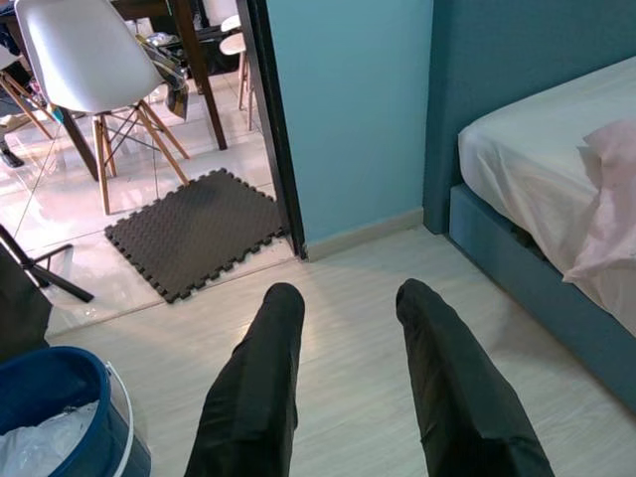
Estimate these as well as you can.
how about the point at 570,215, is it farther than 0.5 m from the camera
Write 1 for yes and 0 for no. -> 1
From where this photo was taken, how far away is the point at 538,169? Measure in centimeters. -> 84.5 cm
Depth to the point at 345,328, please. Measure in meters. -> 1.054 m
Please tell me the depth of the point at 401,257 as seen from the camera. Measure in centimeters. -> 123.1 cm
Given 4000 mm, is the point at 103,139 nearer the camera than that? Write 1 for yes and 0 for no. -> 1
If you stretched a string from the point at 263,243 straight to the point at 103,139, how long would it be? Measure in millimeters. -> 852 mm
